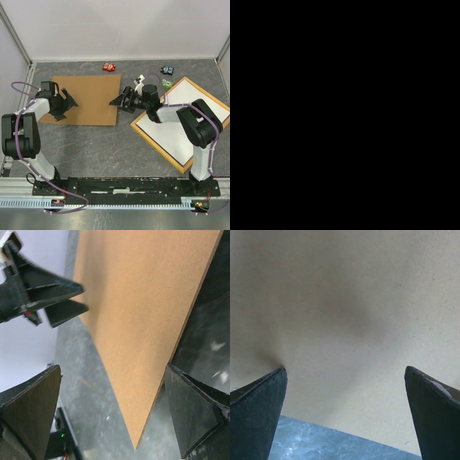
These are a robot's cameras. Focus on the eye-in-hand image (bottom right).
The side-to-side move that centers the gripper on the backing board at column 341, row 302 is 0.001 m to the left.
